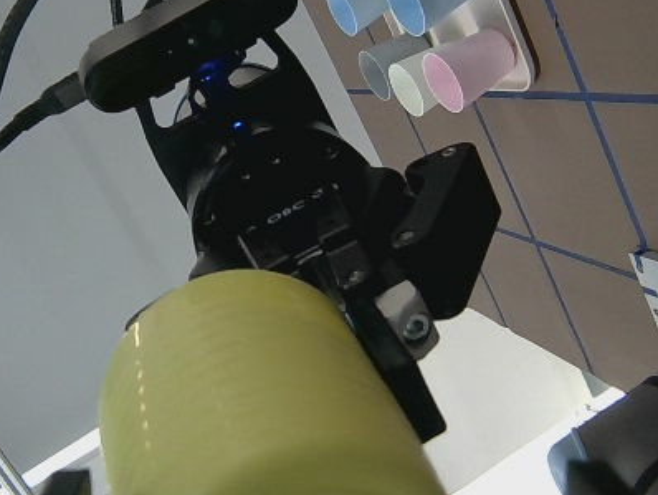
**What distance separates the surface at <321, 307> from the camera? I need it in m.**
About 0.171 meters.

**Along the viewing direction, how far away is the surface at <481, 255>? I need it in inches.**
About 9.5 inches.

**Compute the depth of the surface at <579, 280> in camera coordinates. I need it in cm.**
About 107.0 centimeters.

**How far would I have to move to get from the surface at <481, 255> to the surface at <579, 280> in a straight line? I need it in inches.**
About 34.6 inches.

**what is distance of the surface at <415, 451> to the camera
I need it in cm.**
About 13.4 centimeters.

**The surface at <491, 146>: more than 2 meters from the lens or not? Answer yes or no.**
No.

